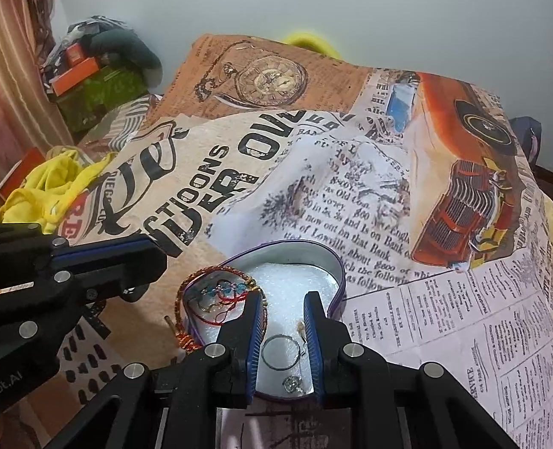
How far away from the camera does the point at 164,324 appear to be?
0.164m

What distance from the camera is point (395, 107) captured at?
1.470 feet

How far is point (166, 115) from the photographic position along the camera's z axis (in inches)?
17.31

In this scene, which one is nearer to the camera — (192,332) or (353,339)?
(192,332)

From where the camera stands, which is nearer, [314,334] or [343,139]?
[314,334]

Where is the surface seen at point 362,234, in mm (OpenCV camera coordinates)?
(66, 7, 197)

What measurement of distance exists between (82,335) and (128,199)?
159mm

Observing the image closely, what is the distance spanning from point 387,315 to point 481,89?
1.994 ft

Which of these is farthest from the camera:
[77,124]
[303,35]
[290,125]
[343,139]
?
[77,124]

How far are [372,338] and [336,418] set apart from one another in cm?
5.7

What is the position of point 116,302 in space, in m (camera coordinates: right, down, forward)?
(-0.112, 0.053, 0.154)

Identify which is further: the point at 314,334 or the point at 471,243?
the point at 471,243

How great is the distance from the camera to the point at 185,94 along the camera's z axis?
45.0 centimetres

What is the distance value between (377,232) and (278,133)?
0.461ft

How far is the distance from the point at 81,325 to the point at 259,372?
129 millimetres

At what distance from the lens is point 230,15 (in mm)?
999

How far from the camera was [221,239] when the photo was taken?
195 millimetres

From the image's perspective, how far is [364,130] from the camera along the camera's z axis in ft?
1.082

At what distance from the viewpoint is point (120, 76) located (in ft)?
3.850

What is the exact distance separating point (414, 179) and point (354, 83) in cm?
39.1

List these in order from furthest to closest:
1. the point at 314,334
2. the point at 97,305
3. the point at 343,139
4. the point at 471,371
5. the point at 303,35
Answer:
the point at 303,35
the point at 343,139
the point at 97,305
the point at 471,371
the point at 314,334

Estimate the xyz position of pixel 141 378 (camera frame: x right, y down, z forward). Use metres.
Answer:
(-0.039, 0.044, 0.059)

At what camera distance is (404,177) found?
223mm
